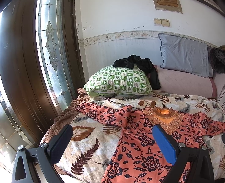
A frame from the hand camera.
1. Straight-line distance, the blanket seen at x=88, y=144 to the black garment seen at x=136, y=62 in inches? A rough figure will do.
28
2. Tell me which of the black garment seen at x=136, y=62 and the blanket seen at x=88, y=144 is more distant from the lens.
black garment
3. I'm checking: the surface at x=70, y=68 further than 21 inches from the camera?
Yes.
